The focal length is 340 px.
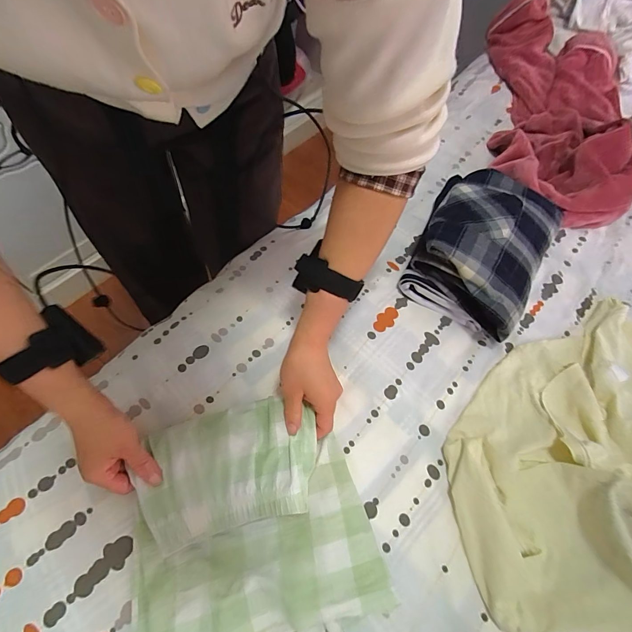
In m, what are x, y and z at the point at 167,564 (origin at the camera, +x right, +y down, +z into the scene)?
(-0.150, 0.251, 0.340)

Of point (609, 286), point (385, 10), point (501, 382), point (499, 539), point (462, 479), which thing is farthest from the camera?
point (609, 286)

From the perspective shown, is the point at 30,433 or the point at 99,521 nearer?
the point at 99,521

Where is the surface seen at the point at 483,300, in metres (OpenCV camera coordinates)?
(0.220, -0.019, 0.451)

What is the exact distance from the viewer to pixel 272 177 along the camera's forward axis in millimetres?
552

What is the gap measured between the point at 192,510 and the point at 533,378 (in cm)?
45.0

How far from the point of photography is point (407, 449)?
0.415 metres

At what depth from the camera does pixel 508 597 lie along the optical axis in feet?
1.091

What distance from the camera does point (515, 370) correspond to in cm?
46.7

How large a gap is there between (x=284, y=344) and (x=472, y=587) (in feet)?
1.138

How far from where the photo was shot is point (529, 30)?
33.77 inches

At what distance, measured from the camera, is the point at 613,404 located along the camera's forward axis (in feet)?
1.449

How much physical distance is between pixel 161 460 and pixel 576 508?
18.07 inches

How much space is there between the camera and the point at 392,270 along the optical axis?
54.5cm

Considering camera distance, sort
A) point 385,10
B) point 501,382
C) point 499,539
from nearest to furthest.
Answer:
1. point 385,10
2. point 499,539
3. point 501,382

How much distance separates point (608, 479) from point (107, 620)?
52.3 centimetres

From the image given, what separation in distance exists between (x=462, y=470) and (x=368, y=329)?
0.681 ft

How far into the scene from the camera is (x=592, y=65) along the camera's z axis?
78.8 centimetres

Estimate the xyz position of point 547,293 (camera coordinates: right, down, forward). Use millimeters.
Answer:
(379, -36, 563)

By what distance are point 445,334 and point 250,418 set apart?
0.293 meters

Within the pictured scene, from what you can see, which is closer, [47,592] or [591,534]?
[47,592]

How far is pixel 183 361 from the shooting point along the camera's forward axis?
0.466m

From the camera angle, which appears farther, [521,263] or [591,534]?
[521,263]
